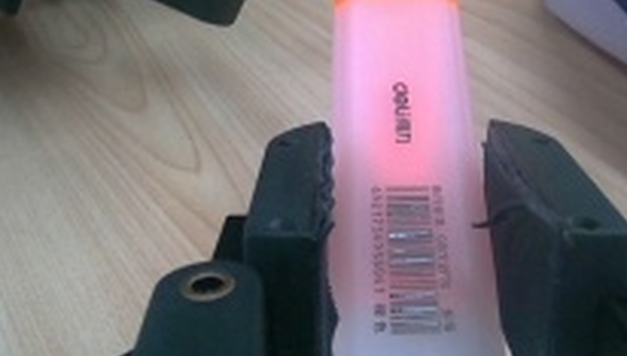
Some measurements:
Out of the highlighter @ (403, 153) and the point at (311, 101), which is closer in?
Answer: the highlighter @ (403, 153)
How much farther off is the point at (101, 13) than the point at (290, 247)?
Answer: about 8.0 inches
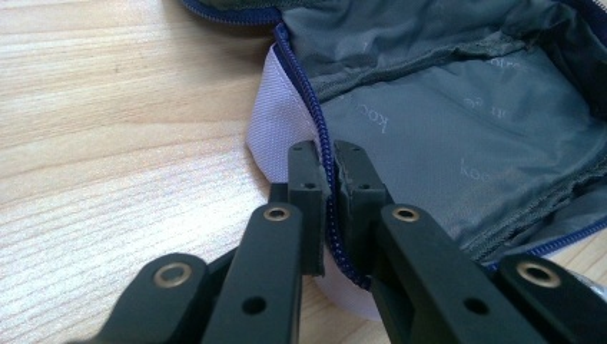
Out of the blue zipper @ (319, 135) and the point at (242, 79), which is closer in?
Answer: the blue zipper @ (319, 135)
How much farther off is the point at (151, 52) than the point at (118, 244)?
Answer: about 1.3 inches
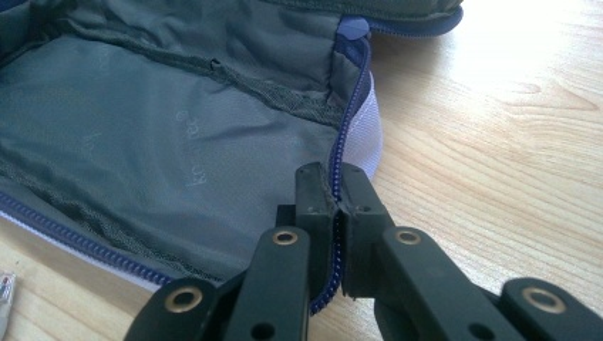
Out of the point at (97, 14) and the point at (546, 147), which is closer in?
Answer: the point at (546, 147)
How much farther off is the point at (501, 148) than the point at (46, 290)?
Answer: about 0.9 inches
